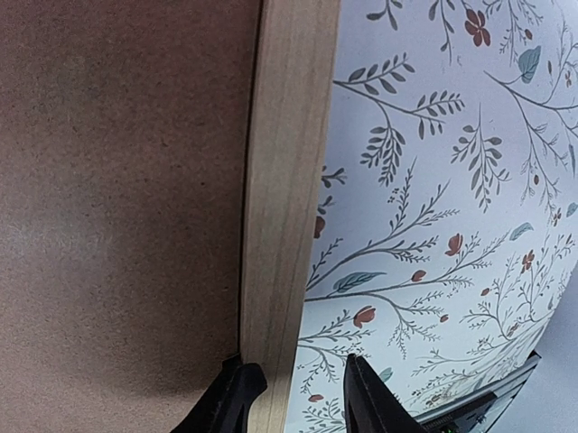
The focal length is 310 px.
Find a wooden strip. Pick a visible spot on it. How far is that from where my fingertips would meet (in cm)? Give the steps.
Where the fingertips would meet: pixel (294, 372), depth ≈ 9.3 cm
Wooden strip: pixel (292, 101), depth ≈ 6.8 cm
Forward = object depth - fingertip depth = 6.8 - 9.3 = -2.5 cm
Right of the fingertips ≈ -0.1 cm
Down from the fingertips ≈ -7.8 cm
Distance = √(forward² + right² + down²) = √((-2.5)² + (-0.1)² + (-7.8)²) = 8.2 cm
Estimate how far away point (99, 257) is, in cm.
7.0
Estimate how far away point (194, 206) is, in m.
0.075
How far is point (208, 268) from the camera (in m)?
0.082
